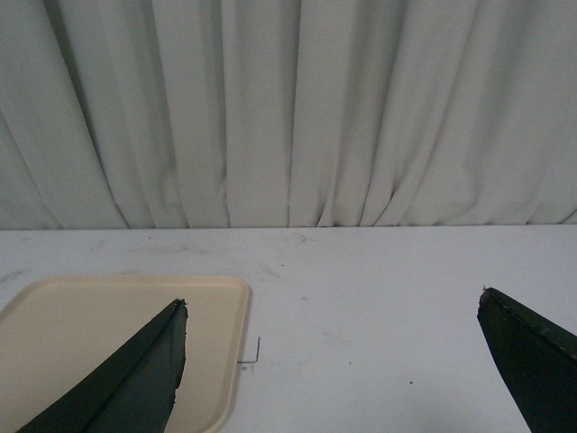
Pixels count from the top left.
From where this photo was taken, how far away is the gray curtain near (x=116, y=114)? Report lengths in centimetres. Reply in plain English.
It's 49.9 cm away.
